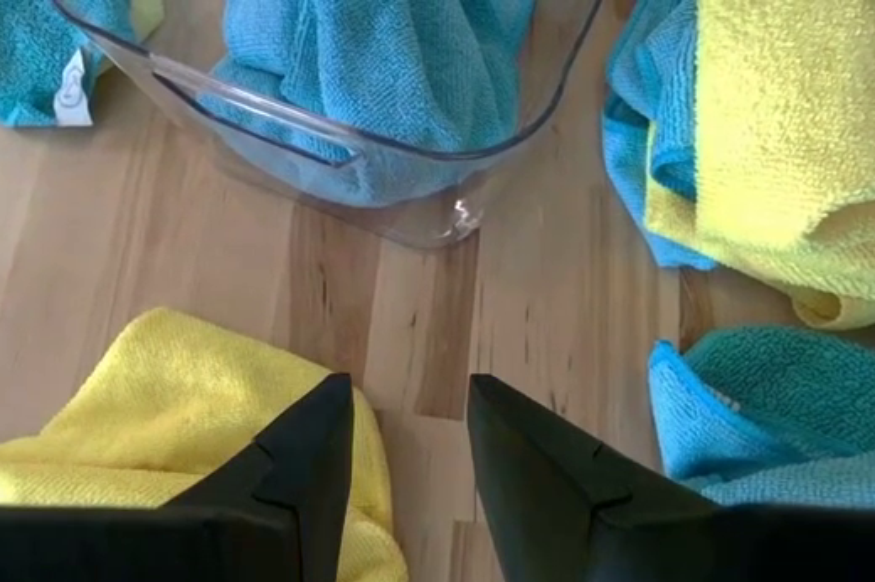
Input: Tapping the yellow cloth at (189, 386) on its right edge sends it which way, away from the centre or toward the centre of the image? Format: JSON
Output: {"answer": "away from the centre"}
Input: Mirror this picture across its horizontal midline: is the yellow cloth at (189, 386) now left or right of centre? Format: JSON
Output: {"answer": "left"}
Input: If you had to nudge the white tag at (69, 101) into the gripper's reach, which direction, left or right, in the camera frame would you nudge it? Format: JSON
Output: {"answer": "right"}
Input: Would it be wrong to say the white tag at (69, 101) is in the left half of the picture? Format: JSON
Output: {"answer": "no"}
